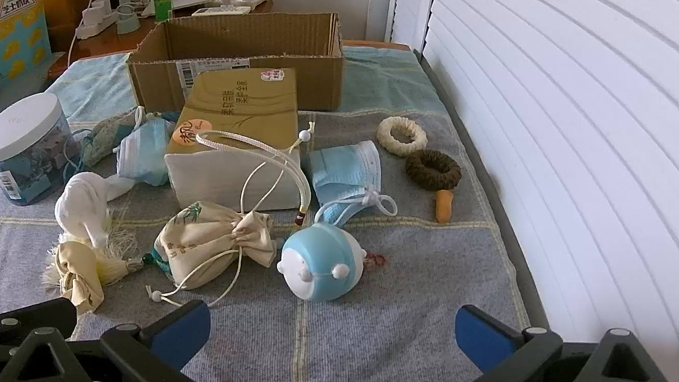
Which way should the gripper drift, right or left, to steer clear of the cream cloth located at (203, 230)? Format: JSON Answer: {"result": "right"}
Gust hitting the cream cloth located at (203, 230) on its centre-facing side: would it move left or right in the photo? Format: JSON Answer: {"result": "left"}
